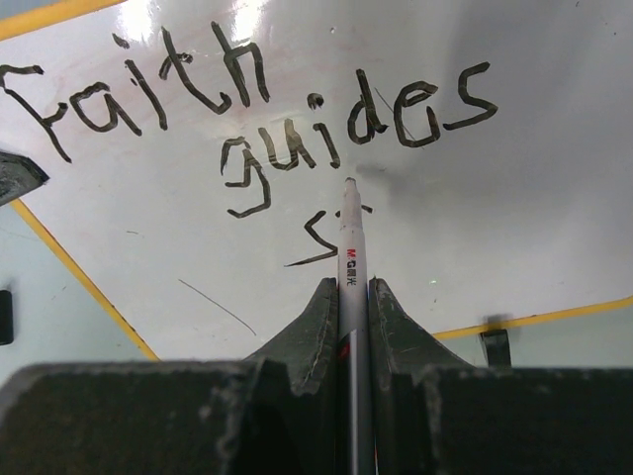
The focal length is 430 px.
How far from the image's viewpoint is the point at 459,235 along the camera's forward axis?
7.76 inches

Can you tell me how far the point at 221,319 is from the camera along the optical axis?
24.4 centimetres

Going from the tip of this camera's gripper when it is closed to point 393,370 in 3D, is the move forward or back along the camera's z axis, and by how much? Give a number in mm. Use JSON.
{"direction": "back", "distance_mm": 79}

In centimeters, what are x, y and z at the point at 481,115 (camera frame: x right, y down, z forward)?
(6.5, -4.8, 16.2)

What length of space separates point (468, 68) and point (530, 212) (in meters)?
0.074

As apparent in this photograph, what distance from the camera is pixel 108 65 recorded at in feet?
0.535

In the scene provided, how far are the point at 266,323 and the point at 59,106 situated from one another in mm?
141

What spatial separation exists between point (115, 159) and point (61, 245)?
62 millimetres

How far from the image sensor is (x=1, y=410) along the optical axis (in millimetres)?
35

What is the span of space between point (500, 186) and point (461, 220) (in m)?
0.023

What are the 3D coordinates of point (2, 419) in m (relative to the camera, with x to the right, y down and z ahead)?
(-0.023, 0.014, 0.034)

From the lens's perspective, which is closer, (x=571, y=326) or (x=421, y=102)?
(x=421, y=102)

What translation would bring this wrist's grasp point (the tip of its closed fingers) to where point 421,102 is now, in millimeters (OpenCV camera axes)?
(26, -70, 12)

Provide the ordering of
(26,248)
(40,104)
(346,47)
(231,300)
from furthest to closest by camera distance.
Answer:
(26,248) → (231,300) → (40,104) → (346,47)

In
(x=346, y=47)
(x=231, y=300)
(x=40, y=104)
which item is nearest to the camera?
(x=346, y=47)

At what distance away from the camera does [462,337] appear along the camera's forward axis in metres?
0.249

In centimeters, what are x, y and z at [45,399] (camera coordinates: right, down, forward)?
(-2.1, 1.2, 3.4)

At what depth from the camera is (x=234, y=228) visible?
0.672 ft

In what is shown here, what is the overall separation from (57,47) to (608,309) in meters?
0.295

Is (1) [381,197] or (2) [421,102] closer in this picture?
(2) [421,102]

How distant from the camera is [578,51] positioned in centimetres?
14.4

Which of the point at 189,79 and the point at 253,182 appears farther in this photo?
the point at 253,182

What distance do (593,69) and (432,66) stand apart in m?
0.060

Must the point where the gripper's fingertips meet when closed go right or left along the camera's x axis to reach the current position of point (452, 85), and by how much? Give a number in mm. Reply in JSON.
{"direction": "right", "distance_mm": 37}

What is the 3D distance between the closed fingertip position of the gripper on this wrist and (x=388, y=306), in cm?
3.8

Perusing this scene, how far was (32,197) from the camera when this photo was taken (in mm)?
201

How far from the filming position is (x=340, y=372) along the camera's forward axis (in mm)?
103
